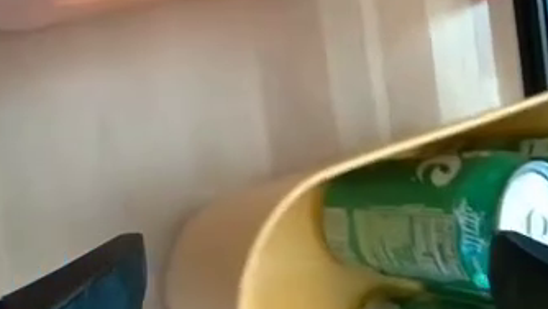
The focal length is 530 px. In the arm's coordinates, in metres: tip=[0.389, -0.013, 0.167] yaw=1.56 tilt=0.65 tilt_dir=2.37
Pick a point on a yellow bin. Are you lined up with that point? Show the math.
Yellow bin: pixel (274, 290)
Going straight down, the gripper lands at: (132, 244)
Error right in the image ~ 0.081 m
Error up in the image ~ -0.026 m
Image right, in the arm's axes = (cos(yaw), sin(yaw)) = (cos(1.56), sin(1.56)) = (0.011, 1.000)
Image up, in the arm's axes = (-sin(yaw), cos(yaw)) = (-1.000, 0.011)
Move = error right * image right + error up * image up = 0.081 * (0.011, 1.000) + (-0.026) * (-1.000, 0.011) = (0.027, 0.081) m
Goal = tip + move = (0.389, -0.013) + (0.027, 0.081) = (0.416, 0.068) m
Distance to move = sqrt(0.027**2 + 0.081**2) = 0.085 m
Lined up (within 0.02 m)? 0.085 >= 0.02, so no
